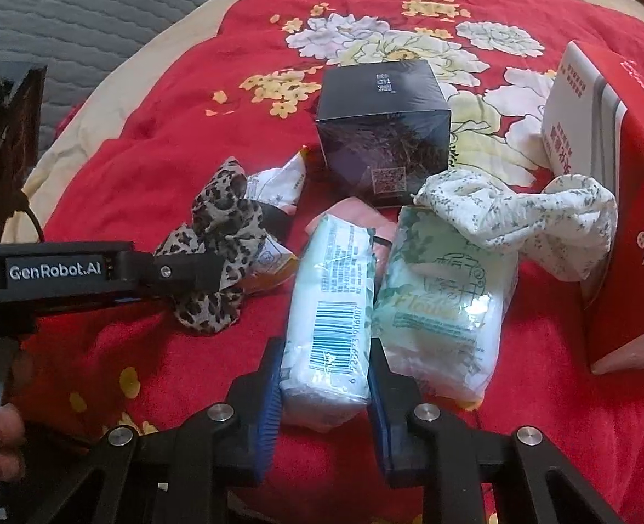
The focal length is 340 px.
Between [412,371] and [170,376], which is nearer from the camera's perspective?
[412,371]

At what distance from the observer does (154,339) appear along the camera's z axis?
17.2 cm

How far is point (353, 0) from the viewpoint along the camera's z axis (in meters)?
0.412

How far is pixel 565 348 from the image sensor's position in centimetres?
13.0

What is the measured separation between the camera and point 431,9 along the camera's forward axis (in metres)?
0.362

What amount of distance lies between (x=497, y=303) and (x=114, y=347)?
20.4 cm

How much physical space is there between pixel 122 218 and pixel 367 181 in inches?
7.96

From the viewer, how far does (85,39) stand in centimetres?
44.1

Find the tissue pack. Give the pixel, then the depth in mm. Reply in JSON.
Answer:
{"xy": [329, 302], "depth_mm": 112}

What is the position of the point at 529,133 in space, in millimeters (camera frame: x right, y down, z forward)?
(154, -96, 205)

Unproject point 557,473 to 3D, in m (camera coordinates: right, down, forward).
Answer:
(0.051, 0.046, 0.050)

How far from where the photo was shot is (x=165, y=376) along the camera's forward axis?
0.517 ft

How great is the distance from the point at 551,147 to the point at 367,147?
0.430ft

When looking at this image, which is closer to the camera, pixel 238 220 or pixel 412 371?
pixel 412 371

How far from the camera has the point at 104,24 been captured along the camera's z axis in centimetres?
47.1

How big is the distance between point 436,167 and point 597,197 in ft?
0.349

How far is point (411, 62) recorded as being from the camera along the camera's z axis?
19.4 centimetres
